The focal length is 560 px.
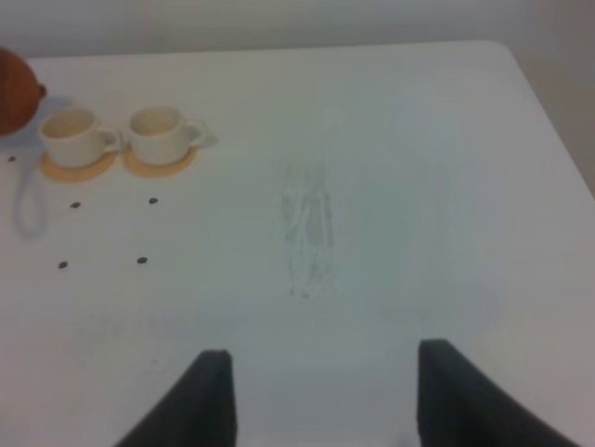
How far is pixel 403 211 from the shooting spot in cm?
42.3

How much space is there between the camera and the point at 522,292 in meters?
0.365

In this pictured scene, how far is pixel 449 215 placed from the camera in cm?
41.9

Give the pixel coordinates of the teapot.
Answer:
[14,88]

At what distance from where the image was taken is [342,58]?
0.592m

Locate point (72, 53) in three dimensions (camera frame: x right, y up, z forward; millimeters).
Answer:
(-265, 207, 675)

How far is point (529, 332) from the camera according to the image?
1.123 ft

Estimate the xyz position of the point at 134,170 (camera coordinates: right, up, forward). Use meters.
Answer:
(-0.135, 0.047, 0.474)

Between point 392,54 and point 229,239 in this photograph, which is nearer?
point 229,239

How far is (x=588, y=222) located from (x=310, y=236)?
0.202 meters

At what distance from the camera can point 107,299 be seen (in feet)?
1.233

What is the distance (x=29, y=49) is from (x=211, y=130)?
312mm

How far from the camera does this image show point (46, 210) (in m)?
0.442

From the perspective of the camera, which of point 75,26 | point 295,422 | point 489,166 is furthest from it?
point 75,26

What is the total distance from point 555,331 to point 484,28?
0.437 meters

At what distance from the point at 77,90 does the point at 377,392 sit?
1.411 feet

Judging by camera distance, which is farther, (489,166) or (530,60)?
(530,60)

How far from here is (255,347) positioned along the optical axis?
0.342 metres

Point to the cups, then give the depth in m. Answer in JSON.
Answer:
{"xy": [73, 135], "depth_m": 0.453}
